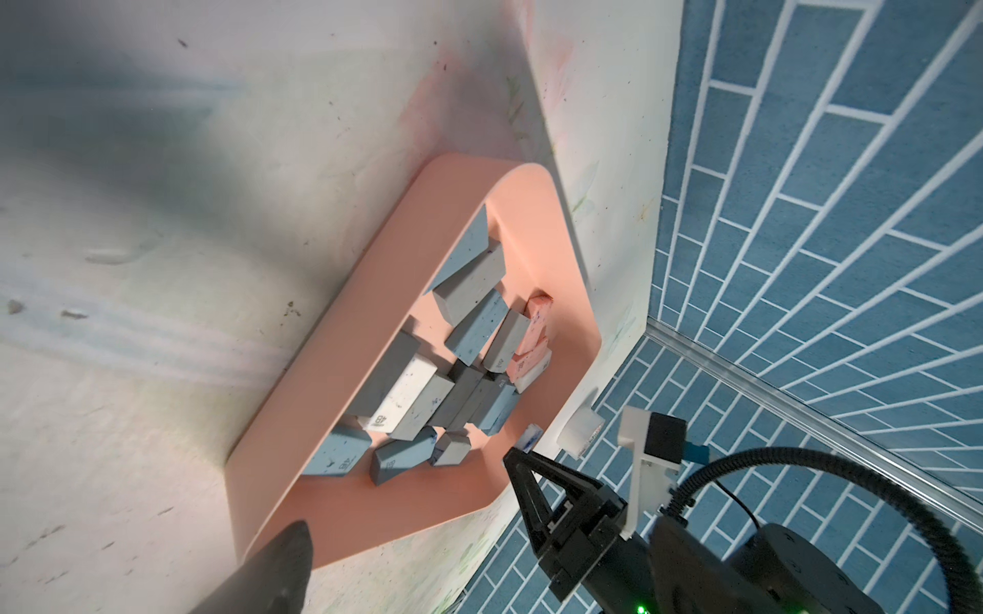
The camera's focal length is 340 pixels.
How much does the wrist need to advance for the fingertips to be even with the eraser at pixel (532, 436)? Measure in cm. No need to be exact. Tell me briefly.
19 centimeters in the pointing direction.
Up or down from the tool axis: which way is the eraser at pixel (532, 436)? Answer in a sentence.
It's down.
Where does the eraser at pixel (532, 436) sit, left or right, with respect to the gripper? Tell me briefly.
Right, no doubt.
